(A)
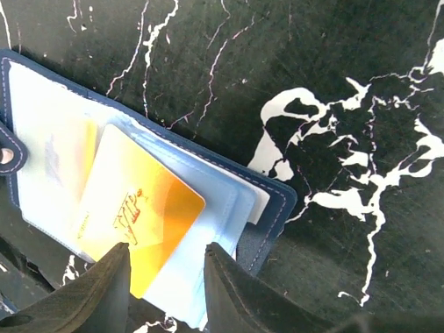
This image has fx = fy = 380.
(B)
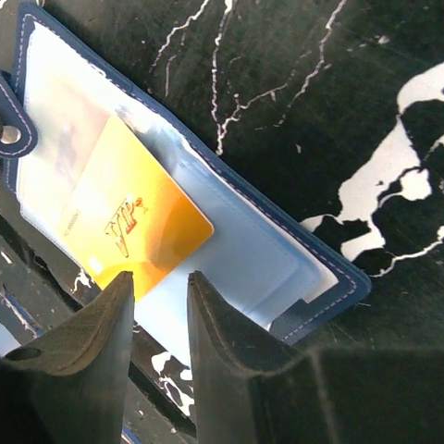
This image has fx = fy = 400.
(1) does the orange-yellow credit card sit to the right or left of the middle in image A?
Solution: left
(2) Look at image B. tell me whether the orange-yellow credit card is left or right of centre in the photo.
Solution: left
